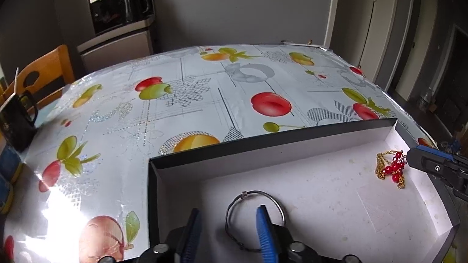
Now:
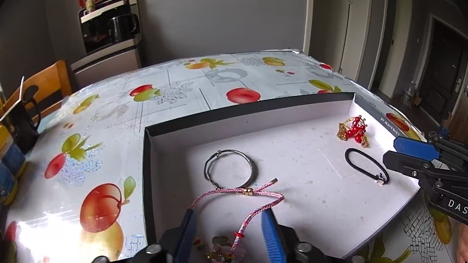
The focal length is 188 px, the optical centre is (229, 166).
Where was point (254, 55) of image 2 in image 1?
[280, 48]
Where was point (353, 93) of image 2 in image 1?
[395, 119]
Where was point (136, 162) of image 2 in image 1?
[139, 192]
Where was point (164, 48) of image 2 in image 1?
[178, 31]
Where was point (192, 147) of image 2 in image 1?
[209, 180]
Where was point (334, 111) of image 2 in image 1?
[373, 138]
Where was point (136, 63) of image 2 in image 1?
[147, 46]
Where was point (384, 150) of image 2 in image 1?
[416, 191]
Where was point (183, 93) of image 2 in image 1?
[198, 93]
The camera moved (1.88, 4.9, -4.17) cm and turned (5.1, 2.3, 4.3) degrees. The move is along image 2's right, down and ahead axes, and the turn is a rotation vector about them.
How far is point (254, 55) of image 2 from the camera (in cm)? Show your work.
Match in image 1: (280, 48)
Lens distortion: too large to triangulate
Estimated depth ≈ 47.3 cm
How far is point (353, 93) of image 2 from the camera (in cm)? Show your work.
Match in image 1: (395, 119)
Lens distortion: too large to triangulate
Estimated depth ≈ 22.4 cm
